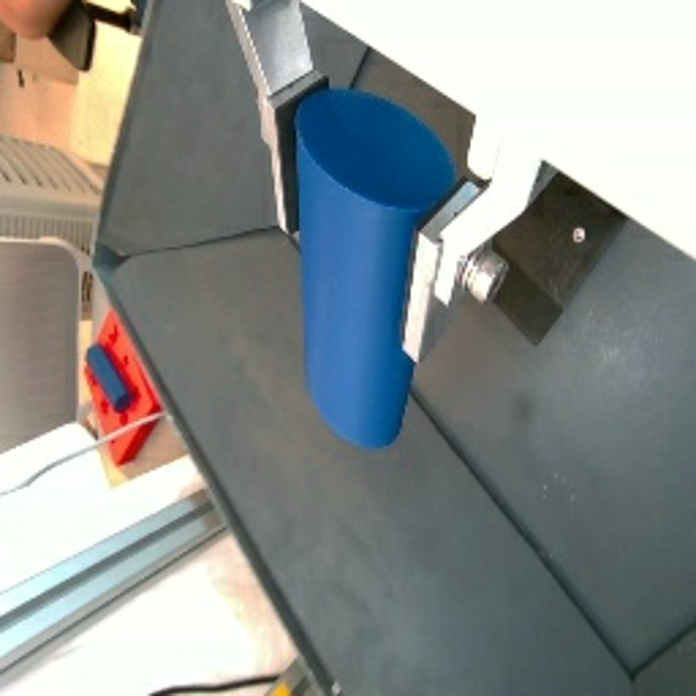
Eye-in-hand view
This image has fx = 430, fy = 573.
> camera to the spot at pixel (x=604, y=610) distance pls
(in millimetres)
385 millimetres
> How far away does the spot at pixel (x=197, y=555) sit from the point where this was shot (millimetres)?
475 millimetres
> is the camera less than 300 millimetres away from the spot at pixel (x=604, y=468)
No
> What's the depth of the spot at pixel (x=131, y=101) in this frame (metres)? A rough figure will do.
0.47 metres
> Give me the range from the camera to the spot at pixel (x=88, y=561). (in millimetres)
378 millimetres
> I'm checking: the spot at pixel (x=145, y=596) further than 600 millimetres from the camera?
No
